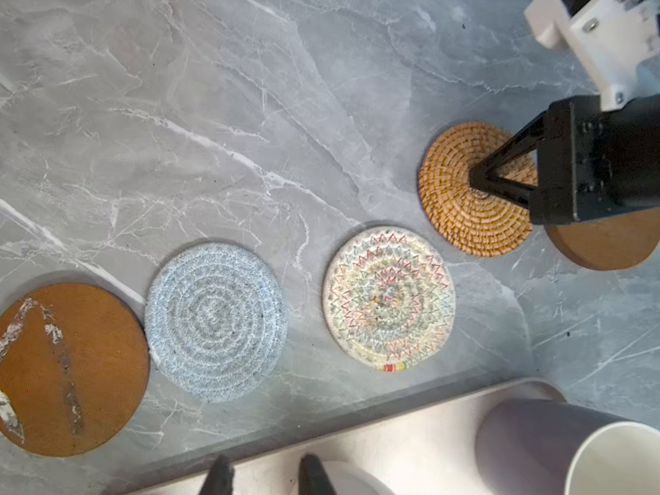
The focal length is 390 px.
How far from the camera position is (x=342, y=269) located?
12.11 inches

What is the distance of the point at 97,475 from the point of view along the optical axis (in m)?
0.25

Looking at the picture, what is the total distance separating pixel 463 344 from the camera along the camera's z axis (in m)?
0.34

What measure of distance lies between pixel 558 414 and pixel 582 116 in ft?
0.57

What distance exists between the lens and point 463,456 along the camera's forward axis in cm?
31.9

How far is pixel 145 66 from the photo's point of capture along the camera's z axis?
293mm

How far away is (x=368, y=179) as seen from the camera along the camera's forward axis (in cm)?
33.1

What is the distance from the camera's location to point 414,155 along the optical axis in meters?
0.34

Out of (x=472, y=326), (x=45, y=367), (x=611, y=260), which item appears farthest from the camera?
(x=611, y=260)

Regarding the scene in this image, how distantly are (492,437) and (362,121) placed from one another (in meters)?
0.25

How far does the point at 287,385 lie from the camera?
0.29m

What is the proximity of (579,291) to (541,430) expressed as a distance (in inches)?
5.45

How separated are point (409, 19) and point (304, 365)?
29.1 cm

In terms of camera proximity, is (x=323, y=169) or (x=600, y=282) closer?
(x=323, y=169)

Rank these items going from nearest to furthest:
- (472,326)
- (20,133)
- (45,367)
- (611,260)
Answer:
(45,367) < (20,133) < (472,326) < (611,260)

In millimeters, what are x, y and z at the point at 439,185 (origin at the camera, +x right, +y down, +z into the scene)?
(86, -47, 341)

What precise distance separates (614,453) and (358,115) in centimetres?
28.8

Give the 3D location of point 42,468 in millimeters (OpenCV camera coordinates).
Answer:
(-197, 142, 238)

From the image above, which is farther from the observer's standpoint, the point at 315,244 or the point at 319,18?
the point at 319,18

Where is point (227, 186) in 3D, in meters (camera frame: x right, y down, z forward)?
(-0.082, -0.045, 0.298)

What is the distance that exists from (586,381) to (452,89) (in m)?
0.25

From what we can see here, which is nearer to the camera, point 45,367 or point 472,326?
point 45,367

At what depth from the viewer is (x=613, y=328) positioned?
14.67 inches
